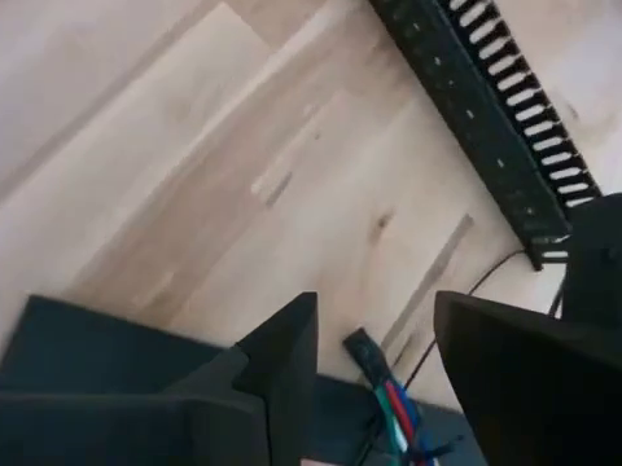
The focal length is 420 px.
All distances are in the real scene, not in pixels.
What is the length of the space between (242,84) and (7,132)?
12.7 cm

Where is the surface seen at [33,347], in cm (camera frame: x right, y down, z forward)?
(-13.7, 5.7, 21.3)

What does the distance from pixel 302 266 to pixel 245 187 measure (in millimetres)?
61

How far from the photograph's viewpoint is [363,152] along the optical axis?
290mm

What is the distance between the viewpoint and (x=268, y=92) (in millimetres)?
270

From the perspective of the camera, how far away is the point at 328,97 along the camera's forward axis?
28.3 cm

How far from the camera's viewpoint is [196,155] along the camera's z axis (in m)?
0.252

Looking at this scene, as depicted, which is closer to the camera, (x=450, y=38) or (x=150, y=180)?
(x=150, y=180)

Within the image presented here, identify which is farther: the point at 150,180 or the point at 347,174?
the point at 347,174

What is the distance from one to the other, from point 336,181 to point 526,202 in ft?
0.497

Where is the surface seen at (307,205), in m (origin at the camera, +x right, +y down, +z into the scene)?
(-0.002, -0.018, 0.274)

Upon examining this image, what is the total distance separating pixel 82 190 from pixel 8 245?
0.142 ft

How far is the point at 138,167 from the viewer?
241mm

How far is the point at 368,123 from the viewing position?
29.2 cm

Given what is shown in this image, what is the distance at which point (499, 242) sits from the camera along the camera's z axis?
325 mm

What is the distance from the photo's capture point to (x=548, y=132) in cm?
30.4

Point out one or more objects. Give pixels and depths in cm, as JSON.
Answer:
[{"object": "slotted strip", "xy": [490, 104], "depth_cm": 28.7}]
